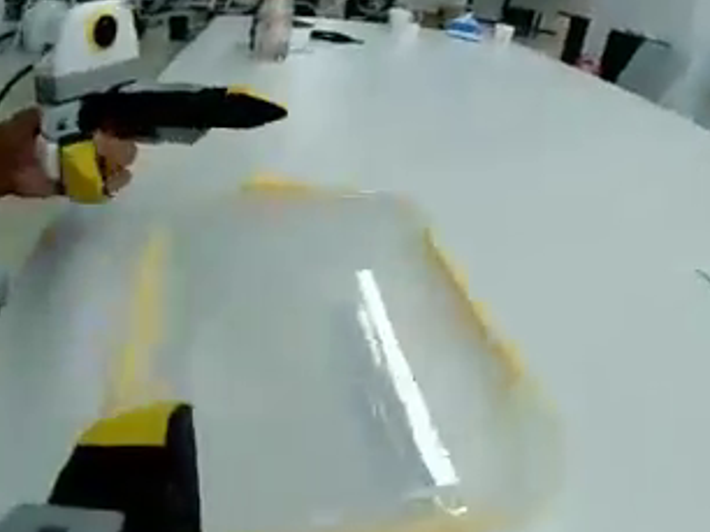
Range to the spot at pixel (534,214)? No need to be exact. 45 cm
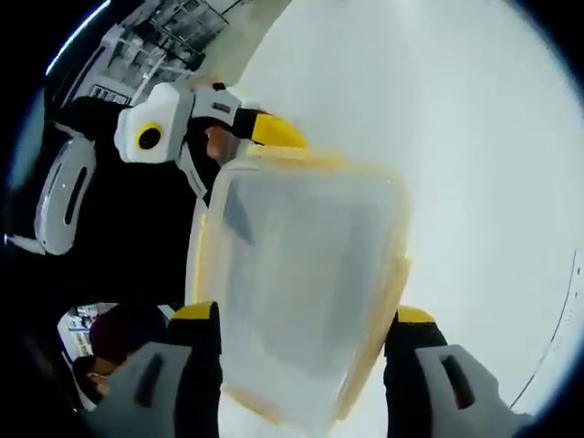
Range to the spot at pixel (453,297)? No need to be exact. 12 cm
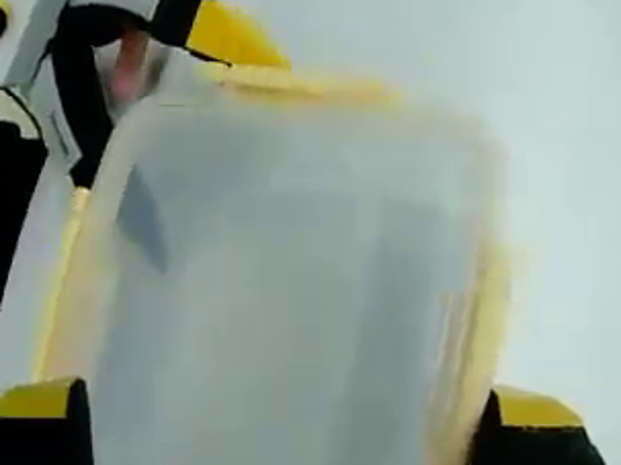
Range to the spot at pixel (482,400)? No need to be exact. 10 cm
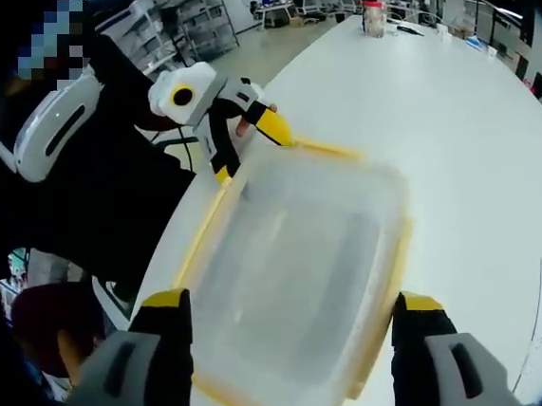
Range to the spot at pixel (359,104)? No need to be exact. 29 cm
